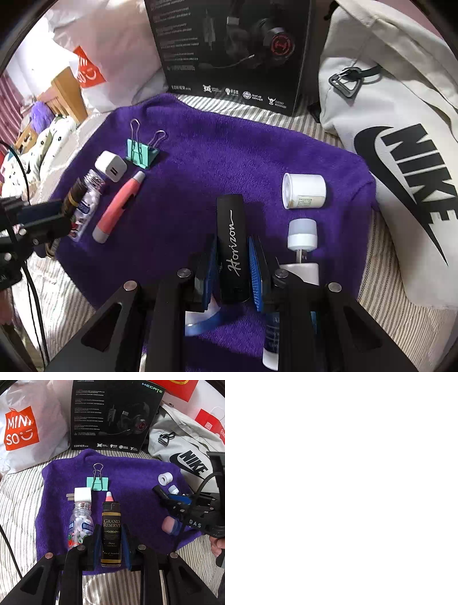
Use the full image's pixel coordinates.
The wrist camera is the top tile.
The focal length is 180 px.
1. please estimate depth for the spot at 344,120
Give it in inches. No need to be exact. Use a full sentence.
Measured from the camera, the spot at 344,120 is 6 inches away.
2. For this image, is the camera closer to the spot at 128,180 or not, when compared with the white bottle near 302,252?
nope
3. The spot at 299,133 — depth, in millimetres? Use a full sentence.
Seen from the camera, the spot at 299,133 lies at a depth of 147 millimetres.
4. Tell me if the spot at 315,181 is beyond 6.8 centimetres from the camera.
yep
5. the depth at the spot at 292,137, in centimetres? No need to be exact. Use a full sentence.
The spot at 292,137 lies at roughly 15 centimetres from the camera.
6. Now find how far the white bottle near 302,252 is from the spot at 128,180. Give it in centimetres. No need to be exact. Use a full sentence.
The segment joining the spot at 128,180 and the white bottle near 302,252 has a length of 19 centimetres.
